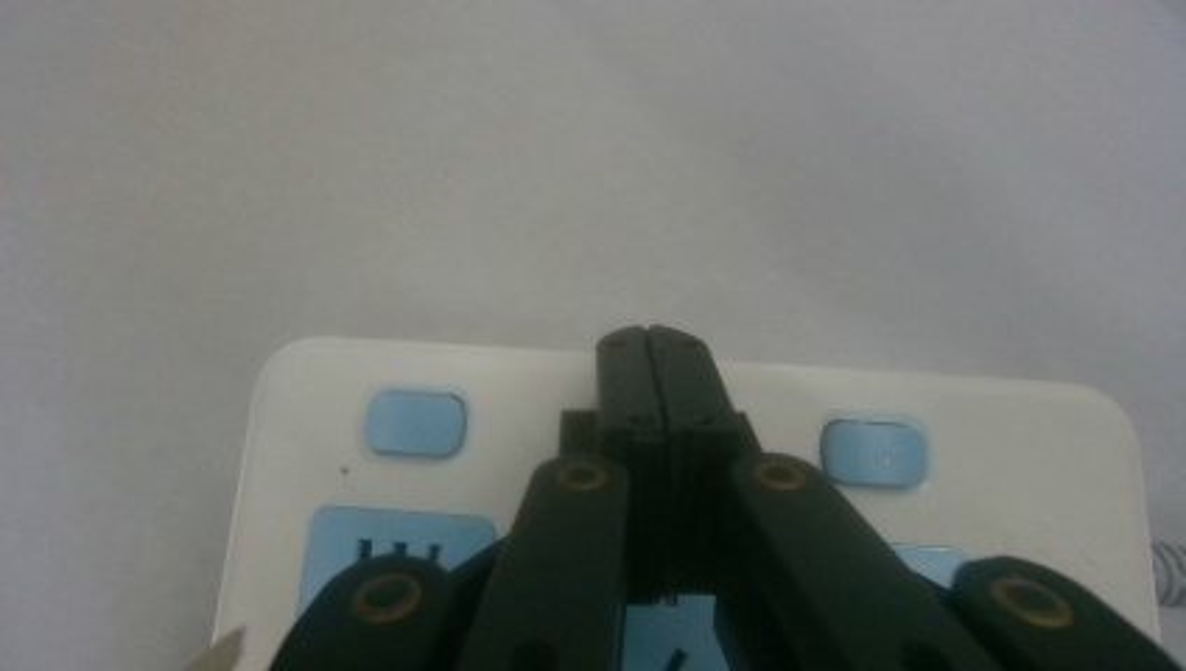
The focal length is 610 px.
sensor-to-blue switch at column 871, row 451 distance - 4 inches.
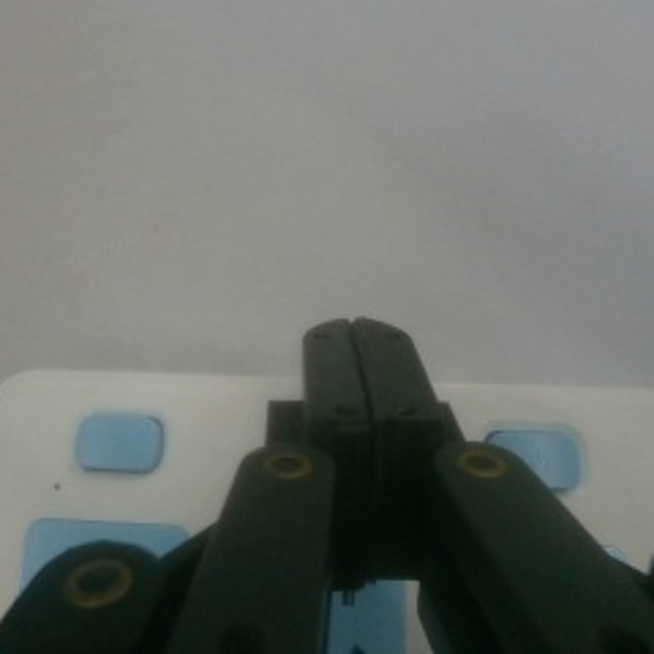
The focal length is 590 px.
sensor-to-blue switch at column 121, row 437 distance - 5 inches.
